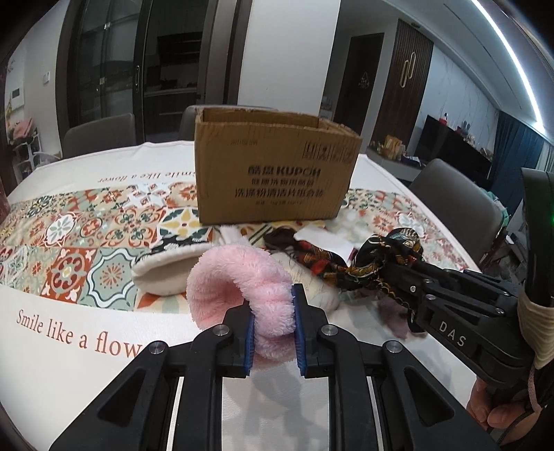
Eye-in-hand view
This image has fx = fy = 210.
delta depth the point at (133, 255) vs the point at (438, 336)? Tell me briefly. 16.2 cm more distance.
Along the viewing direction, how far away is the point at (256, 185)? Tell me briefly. 28.0 cm, roughly.
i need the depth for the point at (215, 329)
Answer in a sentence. The point at (215, 329) sits about 7.9 cm away.
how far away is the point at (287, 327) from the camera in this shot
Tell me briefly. 9.0 cm from the camera.
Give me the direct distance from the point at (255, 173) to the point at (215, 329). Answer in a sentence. My estimate is 22.3 cm.
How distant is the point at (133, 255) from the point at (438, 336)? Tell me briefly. About 32.5 cm apart.
